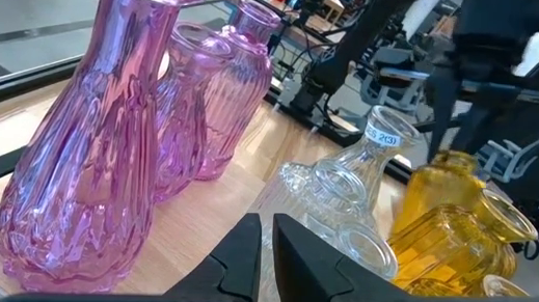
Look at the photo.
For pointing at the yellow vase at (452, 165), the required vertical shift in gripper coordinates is down.
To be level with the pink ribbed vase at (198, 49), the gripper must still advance 88 millimetres.
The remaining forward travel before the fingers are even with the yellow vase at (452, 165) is 183 millimetres.
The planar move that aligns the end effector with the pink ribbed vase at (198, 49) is 31 millimetres left and 55 millimetres up.
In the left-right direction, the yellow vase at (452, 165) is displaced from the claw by 178 millimetres right.
